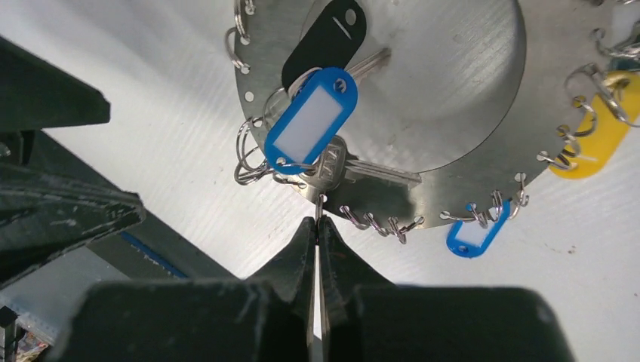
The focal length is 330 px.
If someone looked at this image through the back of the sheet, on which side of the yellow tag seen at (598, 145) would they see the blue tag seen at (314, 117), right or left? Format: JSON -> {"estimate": "right"}
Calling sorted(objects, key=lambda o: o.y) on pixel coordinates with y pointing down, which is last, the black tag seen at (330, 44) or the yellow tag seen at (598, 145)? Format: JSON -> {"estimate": "the yellow tag"}
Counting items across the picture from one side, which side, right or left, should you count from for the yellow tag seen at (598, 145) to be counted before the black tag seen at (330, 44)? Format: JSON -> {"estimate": "right"}
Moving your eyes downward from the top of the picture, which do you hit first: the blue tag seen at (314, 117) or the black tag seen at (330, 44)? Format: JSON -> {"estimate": "the black tag"}
